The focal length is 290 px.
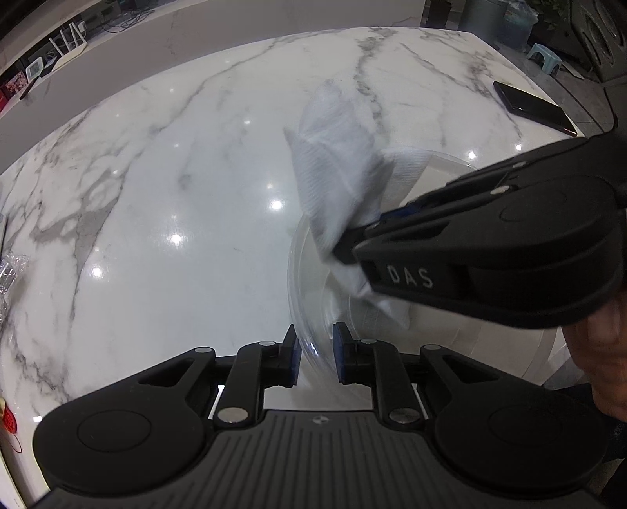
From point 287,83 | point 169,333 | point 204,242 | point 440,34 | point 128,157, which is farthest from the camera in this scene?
point 440,34

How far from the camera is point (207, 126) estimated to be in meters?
0.286

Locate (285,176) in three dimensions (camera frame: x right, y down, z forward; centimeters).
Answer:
(-3.1, -7.6, 25.6)

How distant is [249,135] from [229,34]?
1.191 m

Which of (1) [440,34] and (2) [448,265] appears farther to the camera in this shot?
(1) [440,34]

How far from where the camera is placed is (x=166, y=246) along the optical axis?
0.227 meters

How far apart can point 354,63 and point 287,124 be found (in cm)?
16.8

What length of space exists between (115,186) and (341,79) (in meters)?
0.299

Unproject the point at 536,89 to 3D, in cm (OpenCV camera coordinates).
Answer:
(41.5, -32.7, 36.9)

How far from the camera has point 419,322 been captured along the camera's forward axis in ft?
0.635

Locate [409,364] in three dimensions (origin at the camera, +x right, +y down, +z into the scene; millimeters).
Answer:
(30, 35, 91)

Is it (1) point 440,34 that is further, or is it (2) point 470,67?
(1) point 440,34

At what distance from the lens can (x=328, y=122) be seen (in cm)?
12.9

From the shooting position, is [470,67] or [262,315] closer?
[262,315]

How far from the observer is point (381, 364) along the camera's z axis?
8.5cm

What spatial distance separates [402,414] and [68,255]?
0.327 m

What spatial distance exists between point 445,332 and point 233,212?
0.634ft

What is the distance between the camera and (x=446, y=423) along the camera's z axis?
2.12 inches

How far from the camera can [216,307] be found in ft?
0.682

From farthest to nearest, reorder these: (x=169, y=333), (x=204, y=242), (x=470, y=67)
(x=470, y=67)
(x=204, y=242)
(x=169, y=333)

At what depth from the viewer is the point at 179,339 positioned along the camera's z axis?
197 millimetres

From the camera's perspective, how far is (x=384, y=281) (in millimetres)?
96

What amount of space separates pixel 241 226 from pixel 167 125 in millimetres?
186
